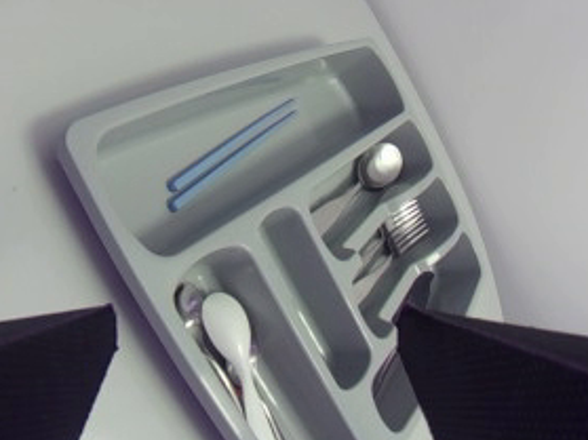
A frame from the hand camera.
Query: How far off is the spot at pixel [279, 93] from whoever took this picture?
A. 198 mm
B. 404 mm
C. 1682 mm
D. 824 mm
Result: B. 404 mm
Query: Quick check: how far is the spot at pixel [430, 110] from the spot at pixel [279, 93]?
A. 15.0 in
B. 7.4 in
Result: A. 15.0 in
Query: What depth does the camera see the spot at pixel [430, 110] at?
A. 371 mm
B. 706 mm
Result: B. 706 mm
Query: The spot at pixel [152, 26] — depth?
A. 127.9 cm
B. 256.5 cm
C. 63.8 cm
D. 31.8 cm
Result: D. 31.8 cm
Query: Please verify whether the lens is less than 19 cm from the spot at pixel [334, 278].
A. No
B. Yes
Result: A. No
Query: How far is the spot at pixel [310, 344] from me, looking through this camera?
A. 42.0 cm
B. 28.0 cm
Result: B. 28.0 cm
